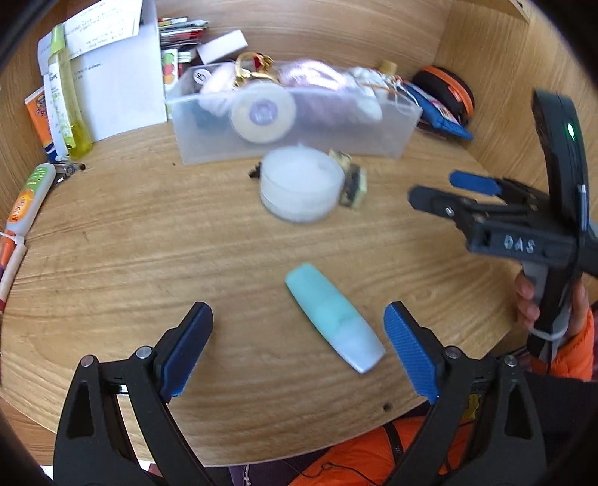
How much more depth does the spot at (491,289) have than the spot at (362,369)? Tell me briefly. -> Something like 5.4 centimetres.
Which is further into the scene, the spot at (358,127) or the spot at (182,253)? Answer in a sentence. -> The spot at (358,127) is further.
Checking: how far is the spot at (415,114) from my camera right now? Tell me briefly. -> Estimated at 20.2 centimetres.
